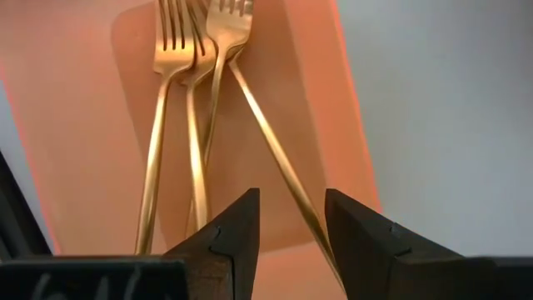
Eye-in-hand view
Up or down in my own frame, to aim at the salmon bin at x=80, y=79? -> up
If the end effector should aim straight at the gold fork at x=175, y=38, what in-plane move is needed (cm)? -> left by 6 cm / up by 6 cm
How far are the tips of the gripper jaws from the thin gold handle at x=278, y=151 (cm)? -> 6 cm
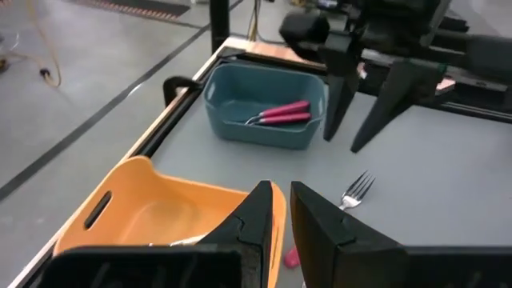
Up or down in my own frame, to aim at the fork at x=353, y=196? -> down
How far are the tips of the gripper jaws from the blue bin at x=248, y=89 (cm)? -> 43 cm
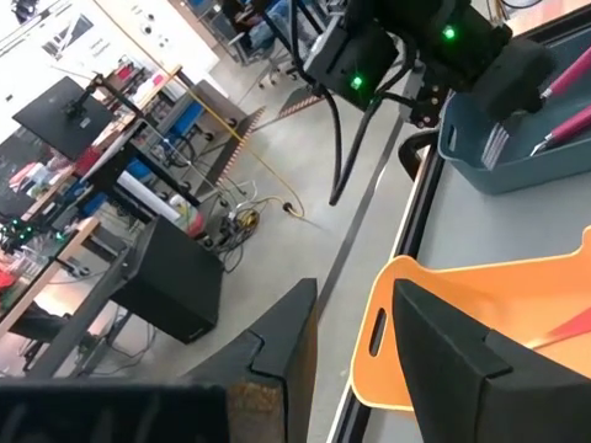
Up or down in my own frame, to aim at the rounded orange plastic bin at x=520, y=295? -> down
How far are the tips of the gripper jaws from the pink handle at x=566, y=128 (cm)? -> 44 cm
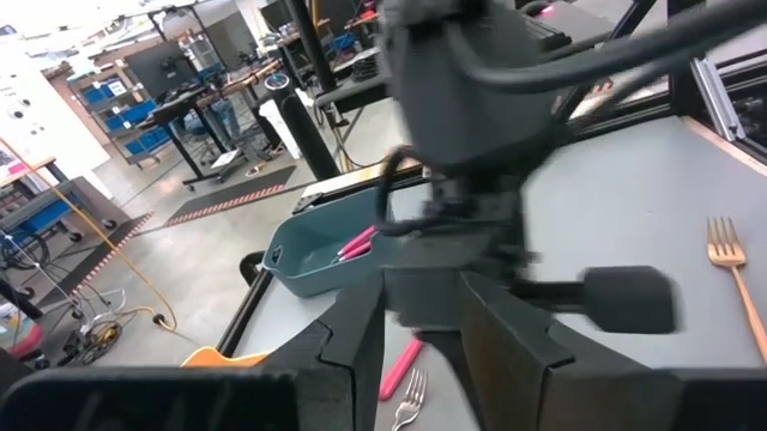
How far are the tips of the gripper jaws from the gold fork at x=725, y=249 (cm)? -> 43 cm
